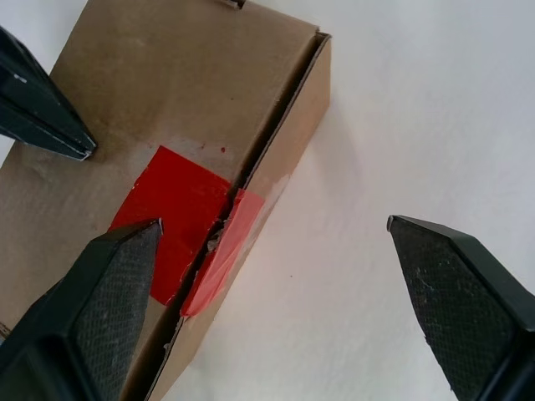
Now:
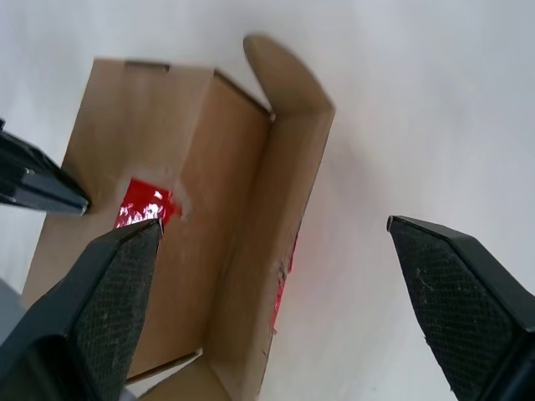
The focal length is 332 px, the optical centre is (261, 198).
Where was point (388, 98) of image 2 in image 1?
[460, 110]
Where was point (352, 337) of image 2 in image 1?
[367, 366]
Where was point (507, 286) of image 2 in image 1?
on the gripper
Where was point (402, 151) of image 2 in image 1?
[464, 175]
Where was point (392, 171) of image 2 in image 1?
[449, 194]
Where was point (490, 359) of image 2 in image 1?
on the gripper
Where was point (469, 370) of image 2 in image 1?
on the gripper
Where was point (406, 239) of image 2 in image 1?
on the gripper
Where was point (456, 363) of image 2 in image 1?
on the gripper
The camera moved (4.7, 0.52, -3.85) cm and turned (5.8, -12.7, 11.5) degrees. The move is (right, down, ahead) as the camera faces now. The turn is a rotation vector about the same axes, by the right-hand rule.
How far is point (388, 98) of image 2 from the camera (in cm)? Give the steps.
Match in image 1: (460, 110)
Lens distortion: small
Corrected for the turn = (460, 110) rotated by (-5.8, 12.7, -11.5) degrees = (545, 82)
Parallax in x = 545 - 388 = 157 px
Pixels from centre = 545 - 261 = 284 px
Depth = (focal length * move right - pixels from centre * move ahead) / parallax = (332 * 4.7 - 284 * (-3.85)) / 157 = (1560.4 - (-1093.4)) / 157 = 2653.8 / 157 = 16.9 cm
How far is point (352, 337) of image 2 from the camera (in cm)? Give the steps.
Match in image 1: (367, 366)
Lens distortion: small
Corrected for the turn = (367, 366) rotated by (-5.8, 12.7, -11.5) degrees = (508, 397)
Parallax in x = 508 - 352 = 156 px
Pixels from centre = 508 - 261 = 247 px
Depth = (focal length * move right - pixels from centre * move ahead) / parallax = (332 * 4.7 - 247 * (-3.85)) / 156 = (1560.4 - (-950.95)) / 156 = 2511.35 / 156 = 16.1 cm
